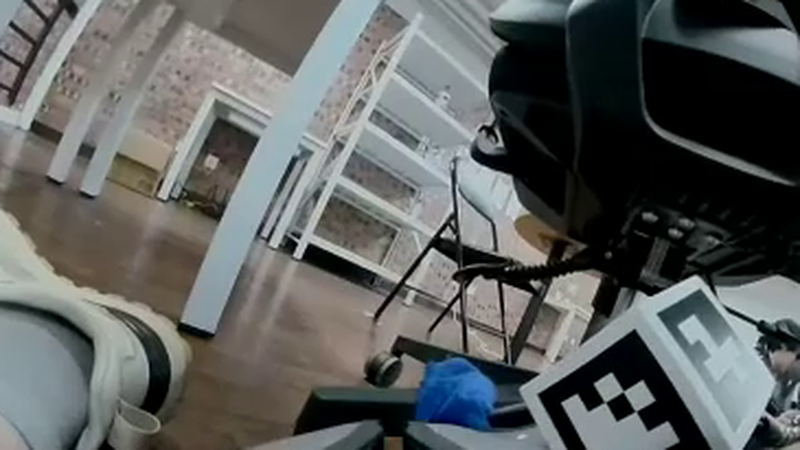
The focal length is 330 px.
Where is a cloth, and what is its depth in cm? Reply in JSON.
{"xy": [456, 396], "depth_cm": 23.4}
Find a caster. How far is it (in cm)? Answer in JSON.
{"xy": [382, 367], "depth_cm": 56.7}
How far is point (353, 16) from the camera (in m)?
0.425
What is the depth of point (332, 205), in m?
2.727
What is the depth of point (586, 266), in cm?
34.1
